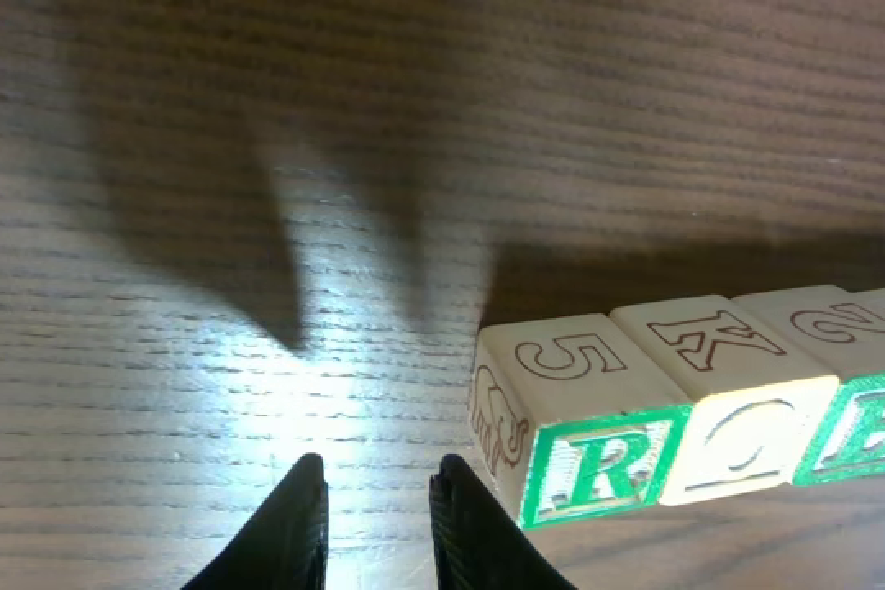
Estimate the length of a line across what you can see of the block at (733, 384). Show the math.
Physical size ~ 4.1 cm
Opposite edges: (710, 295), (760, 488)
Apparent size = sqrt((760 - 710)**2 + (488 - 295)**2) = 199 px
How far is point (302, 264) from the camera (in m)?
0.099
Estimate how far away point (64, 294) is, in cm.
9.4
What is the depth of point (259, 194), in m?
0.091
